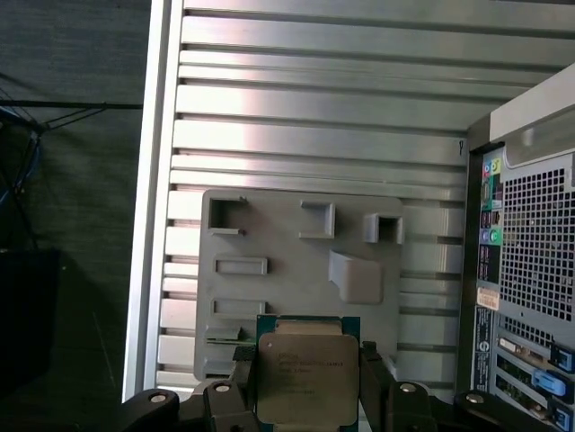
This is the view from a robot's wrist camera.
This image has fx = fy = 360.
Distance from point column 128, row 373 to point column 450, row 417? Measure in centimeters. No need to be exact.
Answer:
Looks like 38 cm.
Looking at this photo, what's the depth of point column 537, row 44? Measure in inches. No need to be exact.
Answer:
16 in.
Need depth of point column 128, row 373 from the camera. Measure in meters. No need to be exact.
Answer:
0.39 m.
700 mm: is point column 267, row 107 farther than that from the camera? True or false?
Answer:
false
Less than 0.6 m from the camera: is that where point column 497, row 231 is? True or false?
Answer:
true
